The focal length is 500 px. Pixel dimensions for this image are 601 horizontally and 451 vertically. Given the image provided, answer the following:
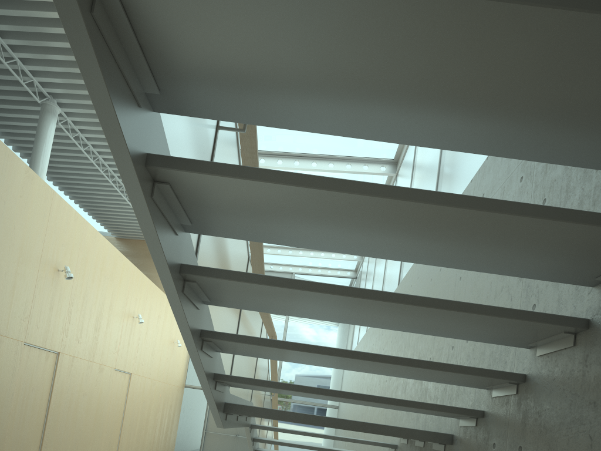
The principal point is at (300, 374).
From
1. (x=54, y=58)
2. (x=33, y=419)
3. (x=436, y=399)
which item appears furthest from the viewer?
(x=33, y=419)

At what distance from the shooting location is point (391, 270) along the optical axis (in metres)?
7.69

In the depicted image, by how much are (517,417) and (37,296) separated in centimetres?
632

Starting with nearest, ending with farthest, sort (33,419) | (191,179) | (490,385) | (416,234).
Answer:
(191,179) → (416,234) → (490,385) → (33,419)

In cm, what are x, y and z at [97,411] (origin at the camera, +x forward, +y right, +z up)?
(900, -367, -66)

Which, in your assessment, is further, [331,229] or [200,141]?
[200,141]

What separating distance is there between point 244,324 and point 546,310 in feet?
7.35

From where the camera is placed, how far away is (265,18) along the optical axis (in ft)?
3.30

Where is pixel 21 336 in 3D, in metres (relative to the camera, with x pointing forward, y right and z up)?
(6.37, -3.56, 0.49)

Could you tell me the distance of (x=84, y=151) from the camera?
7.65 meters

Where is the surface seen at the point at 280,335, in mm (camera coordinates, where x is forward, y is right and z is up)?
(15292, -621, 1203)

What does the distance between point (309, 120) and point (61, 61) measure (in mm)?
6240

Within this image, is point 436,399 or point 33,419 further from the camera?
point 33,419

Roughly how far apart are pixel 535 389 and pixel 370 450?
488 cm

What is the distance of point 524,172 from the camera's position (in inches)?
104

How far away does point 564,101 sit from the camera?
112cm

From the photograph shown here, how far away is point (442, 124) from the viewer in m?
1.27

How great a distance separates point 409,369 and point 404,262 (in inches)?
175

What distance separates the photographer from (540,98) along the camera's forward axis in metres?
1.12

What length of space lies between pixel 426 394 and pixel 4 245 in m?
5.05

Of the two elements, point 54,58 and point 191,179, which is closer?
point 191,179

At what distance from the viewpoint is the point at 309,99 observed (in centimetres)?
124

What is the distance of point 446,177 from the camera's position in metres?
4.70
